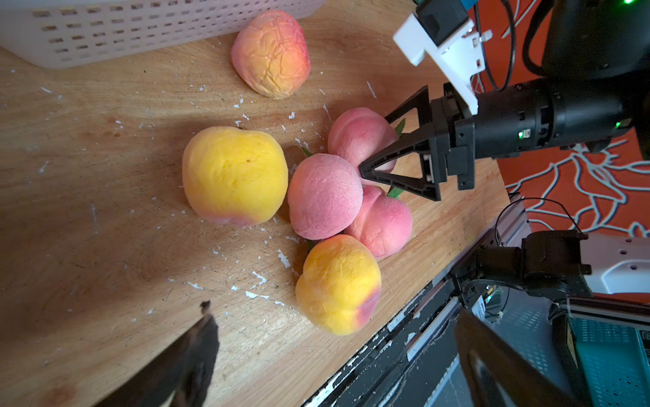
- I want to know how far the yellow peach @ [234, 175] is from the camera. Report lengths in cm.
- Somewhere near 15.5 cm.
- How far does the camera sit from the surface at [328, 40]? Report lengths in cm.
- 32.2 cm.
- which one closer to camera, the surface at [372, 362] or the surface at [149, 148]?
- the surface at [149, 148]
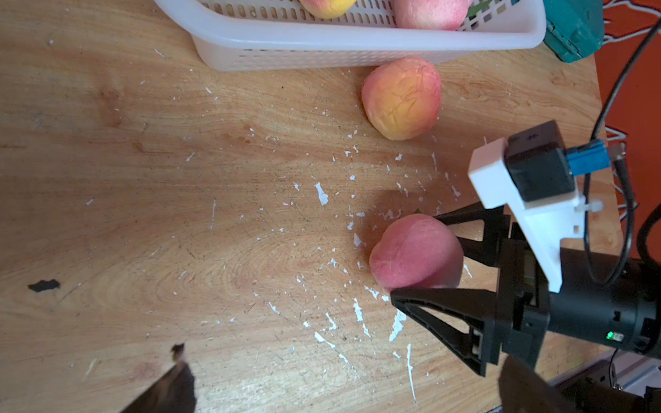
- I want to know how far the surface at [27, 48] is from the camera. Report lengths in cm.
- Somewhere near 19.0 cm.
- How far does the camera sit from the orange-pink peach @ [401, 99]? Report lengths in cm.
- 25.6 cm.
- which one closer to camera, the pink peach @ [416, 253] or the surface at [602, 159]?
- the surface at [602, 159]
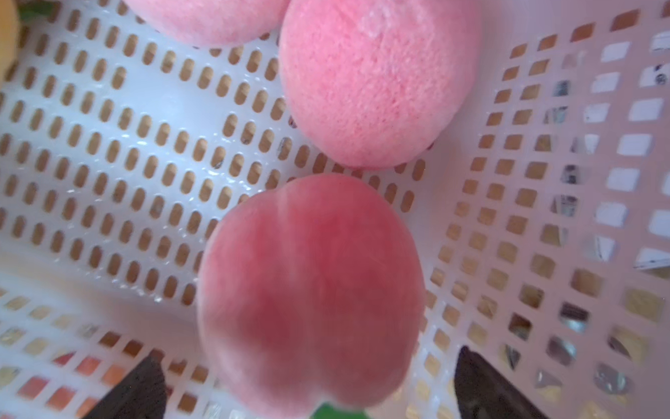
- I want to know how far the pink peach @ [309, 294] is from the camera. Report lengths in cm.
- Somewhere near 9.8 cm.
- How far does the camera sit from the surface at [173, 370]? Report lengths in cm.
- 14.1 cm.
